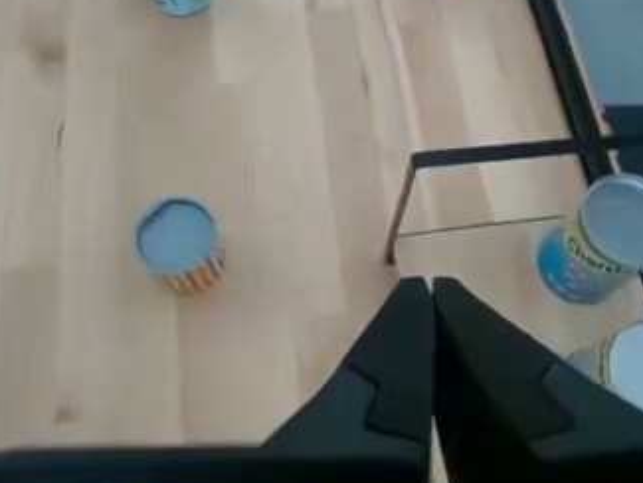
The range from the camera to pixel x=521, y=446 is 2.5 in.
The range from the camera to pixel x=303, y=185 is 23.1 in.
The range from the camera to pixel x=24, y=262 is 22.0 in.
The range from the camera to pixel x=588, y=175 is 23.1 in.
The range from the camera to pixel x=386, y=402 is 2.5 in.
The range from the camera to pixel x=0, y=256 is 22.1 in.
